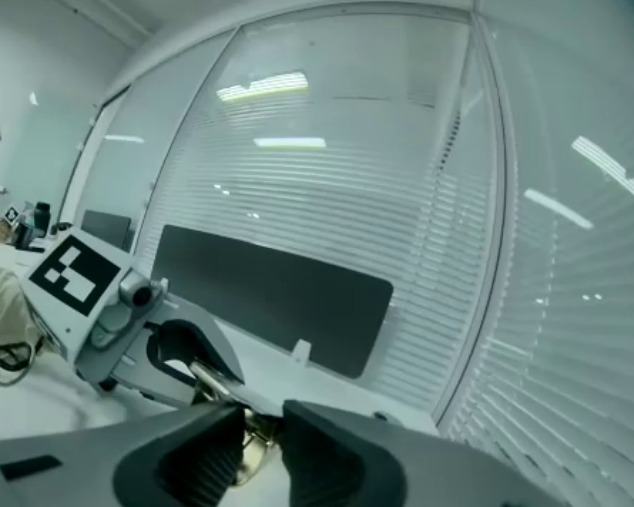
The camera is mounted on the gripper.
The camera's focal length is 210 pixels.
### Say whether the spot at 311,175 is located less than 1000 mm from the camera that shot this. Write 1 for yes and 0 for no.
1

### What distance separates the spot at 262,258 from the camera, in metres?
0.596

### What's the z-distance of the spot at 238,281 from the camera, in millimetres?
596

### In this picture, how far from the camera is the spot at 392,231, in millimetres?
591

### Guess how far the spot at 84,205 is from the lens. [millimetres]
1116

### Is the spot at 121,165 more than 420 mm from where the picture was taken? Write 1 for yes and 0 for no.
1

